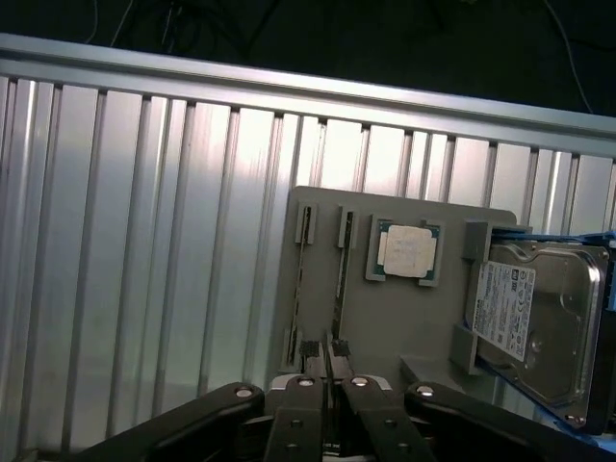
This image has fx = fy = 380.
How long would a straight line from the hard drive @ 533,313 to the tray @ 394,322 be?
roughly 122 millimetres
Please compare the square silver processor @ 406,250 and the hard drive @ 533,313 and say which is nearer to the camera.
the hard drive
Distance of the tray @ 394,322 from camera < 500 millimetres?
yes
Could you estimate how far the surface at 71,321 is from the camera?
roughly 340 millimetres
What depth would a depth sensor at the camera report for the surface at 515,270?
roughly 267 millimetres
Estimate the camera's range to the surface at 166,329.
roughly 342 millimetres
Find the distance between the surface at 442,346 and the camera.
roughly 342 millimetres
